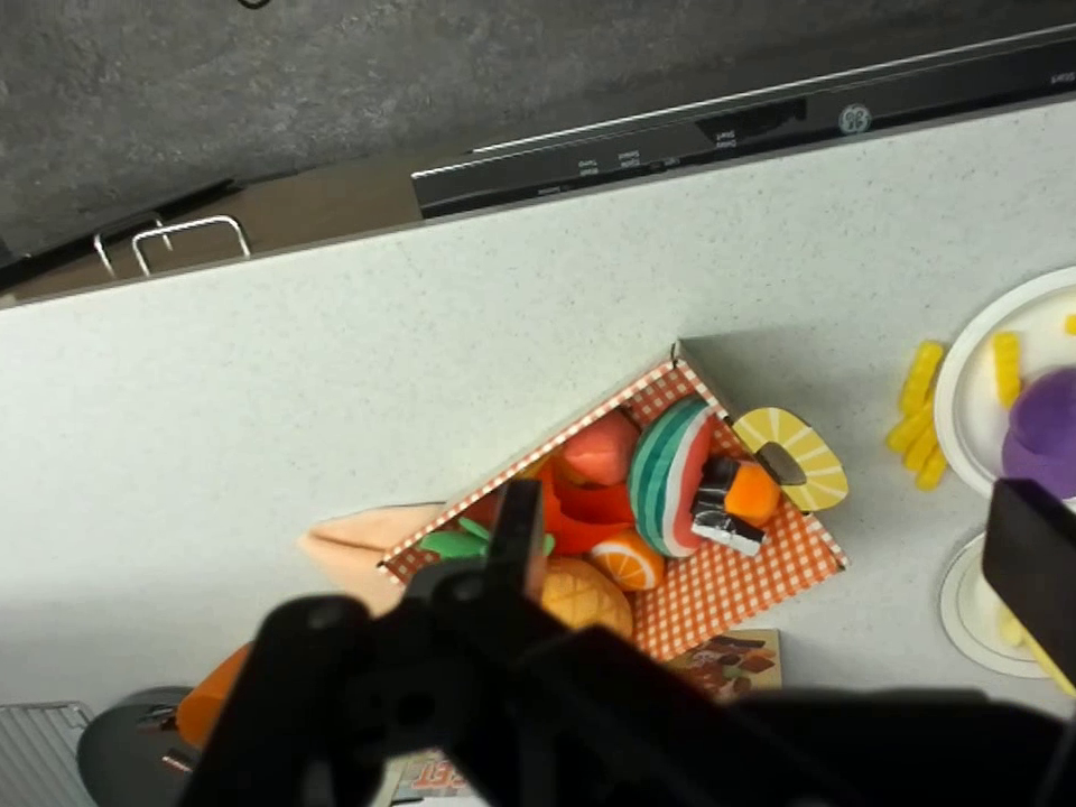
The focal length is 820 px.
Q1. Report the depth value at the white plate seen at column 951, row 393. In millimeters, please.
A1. 533 millimeters

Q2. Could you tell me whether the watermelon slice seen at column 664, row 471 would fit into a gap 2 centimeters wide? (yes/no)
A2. No

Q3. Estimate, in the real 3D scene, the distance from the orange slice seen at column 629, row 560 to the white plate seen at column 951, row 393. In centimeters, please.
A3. 25.1 centimeters

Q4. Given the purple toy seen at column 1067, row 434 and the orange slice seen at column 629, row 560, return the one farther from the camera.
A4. The orange slice

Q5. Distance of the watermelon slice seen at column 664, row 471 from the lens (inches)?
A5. 21.8 inches

